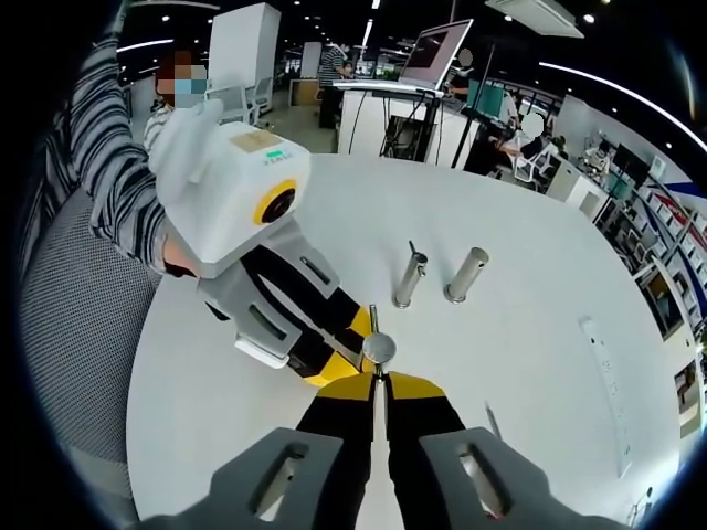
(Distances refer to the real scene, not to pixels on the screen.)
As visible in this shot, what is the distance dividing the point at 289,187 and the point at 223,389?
0.163 m

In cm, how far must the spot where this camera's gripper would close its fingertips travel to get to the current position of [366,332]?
3.8

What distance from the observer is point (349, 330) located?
15.4 centimetres

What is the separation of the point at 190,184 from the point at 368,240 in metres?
0.224

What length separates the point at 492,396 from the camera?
16.9 centimetres

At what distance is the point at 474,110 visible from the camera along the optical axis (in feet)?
4.155

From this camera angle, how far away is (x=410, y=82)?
0.526 m

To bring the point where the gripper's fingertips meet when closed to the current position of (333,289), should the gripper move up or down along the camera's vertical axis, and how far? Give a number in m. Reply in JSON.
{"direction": "up", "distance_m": 0.048}

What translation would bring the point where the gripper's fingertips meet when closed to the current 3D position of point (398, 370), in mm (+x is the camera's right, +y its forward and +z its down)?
(21, 55, 21)

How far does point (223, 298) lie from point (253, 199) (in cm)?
5.9

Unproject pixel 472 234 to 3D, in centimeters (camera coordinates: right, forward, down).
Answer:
(15.9, 32.9, -5.4)

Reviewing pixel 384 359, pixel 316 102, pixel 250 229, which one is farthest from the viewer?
pixel 316 102

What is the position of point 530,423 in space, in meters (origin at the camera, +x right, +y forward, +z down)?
(0.158, 0.148, 0.149)

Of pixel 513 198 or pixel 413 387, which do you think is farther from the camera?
pixel 513 198

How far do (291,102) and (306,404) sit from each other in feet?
17.239

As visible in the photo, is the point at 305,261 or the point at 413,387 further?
the point at 305,261

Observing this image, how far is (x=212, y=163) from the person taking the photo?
0.234ft

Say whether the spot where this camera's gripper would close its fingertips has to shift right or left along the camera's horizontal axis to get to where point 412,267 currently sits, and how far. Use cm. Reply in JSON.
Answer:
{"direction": "right", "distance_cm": 3.2}

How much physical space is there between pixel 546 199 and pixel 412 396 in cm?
77.5

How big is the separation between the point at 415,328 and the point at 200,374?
200 mm

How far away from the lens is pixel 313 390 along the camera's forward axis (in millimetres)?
160

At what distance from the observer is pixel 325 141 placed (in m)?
2.588

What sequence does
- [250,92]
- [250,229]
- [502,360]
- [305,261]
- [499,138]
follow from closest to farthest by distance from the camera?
1. [250,229]
2. [305,261]
3. [502,360]
4. [499,138]
5. [250,92]

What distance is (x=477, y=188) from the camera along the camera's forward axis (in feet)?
1.510

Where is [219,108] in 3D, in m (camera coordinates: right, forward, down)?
(-0.069, 0.073, -0.076)

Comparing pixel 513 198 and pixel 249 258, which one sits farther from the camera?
pixel 513 198

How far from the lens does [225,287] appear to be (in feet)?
0.360
